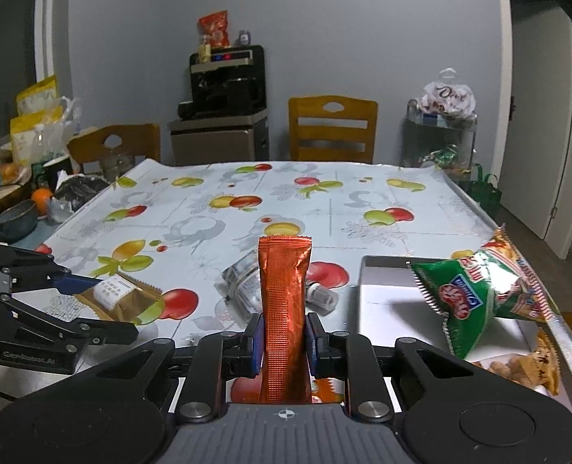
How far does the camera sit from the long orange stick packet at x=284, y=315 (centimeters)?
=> Around 13.6 centimeters.
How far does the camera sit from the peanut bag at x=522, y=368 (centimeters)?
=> Around 16.3 centimeters.
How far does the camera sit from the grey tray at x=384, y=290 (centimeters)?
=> Around 32.2 centimeters.
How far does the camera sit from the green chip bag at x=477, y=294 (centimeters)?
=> Around 21.6 centimeters.
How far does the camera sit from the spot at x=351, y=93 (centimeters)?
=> Around 143.2 centimeters.
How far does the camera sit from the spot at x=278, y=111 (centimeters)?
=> Around 153.9 centimeters.
